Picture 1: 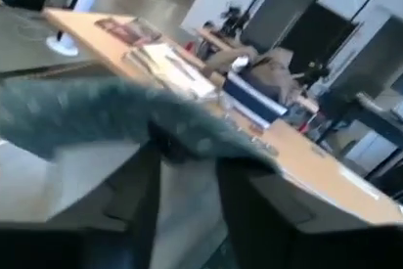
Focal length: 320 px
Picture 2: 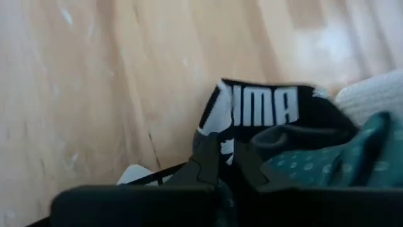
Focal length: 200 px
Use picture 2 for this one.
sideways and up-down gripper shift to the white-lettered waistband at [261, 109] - right: 2.6 centimeters, then up: 1.5 centimeters
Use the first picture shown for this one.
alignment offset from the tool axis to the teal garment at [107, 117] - left: 2.9 centimeters, then up: 0.8 centimeters
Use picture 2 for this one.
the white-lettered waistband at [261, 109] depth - 12.4 centimeters
